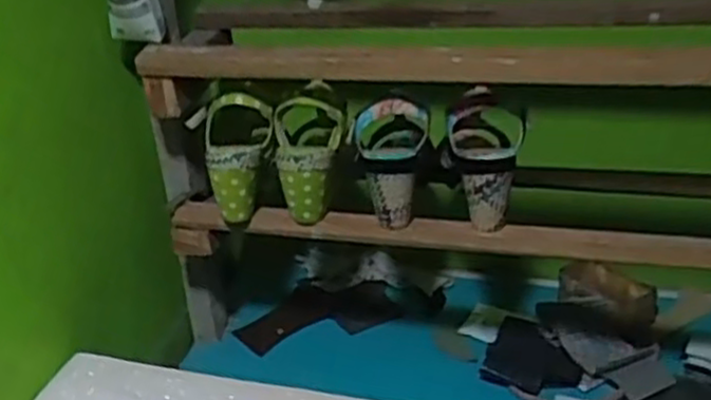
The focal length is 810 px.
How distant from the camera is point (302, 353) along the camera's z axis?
112.5 centimetres

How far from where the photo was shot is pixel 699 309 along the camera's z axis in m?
1.226

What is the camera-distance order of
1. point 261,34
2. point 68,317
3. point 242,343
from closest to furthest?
point 68,317 → point 261,34 → point 242,343

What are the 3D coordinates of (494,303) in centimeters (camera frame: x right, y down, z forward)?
(20.3, 15.3, 120.1)

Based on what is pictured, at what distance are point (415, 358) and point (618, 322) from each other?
0.273 m

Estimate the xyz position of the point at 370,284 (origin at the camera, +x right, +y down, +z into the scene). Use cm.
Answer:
(2.2, 13.2, 125.9)

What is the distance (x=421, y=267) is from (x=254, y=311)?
27.5cm

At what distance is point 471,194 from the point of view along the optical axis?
2.870 feet

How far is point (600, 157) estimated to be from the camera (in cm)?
106.0

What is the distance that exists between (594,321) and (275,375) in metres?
0.435

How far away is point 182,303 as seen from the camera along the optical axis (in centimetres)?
111.3

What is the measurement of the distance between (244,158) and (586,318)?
519 mm

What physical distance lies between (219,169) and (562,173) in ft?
1.440

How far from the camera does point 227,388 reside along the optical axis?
827 millimetres

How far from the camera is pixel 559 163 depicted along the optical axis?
1.063 m

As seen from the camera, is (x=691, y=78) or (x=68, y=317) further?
(x=68, y=317)

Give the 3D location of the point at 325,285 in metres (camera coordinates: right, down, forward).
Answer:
(-0.047, 0.135, 1.265)

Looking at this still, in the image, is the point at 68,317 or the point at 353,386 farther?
the point at 353,386

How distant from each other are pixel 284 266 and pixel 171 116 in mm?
450

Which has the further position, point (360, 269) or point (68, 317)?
point (360, 269)

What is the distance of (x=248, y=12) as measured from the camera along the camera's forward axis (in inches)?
40.24

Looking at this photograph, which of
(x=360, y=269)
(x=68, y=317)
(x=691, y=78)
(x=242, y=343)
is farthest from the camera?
(x=360, y=269)

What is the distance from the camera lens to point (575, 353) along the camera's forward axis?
41.82 inches
